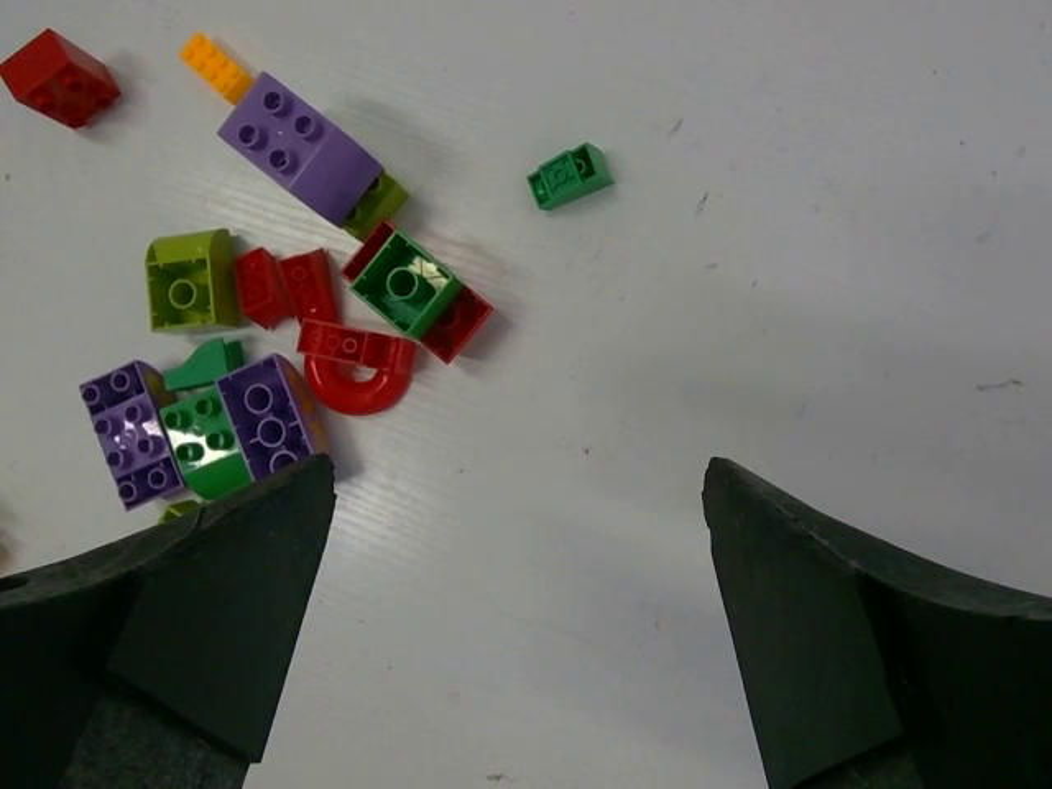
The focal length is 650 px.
Q: What is the longest measurement of the purple brick at pixel (280,132)? In inches, please. No need to be exact. Answer in JSON.
A: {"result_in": 2}
Q: In three-dimensional space, how far apart are the purple brick at pixel (280,132) and the small green brick at pixel (403,283)? In inches, please. No need to be exact. Answer in JSON.
A: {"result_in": 3}
Q: Does the purple brick at pixel (280,132) fit in 2 inches of space side to side? Answer in JSON.
A: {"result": true}
Q: What's the depth of the purple brick at pixel (280,132) in this frame? In inches, please. No need to be exact. Answer in JSON.
A: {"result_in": 10}
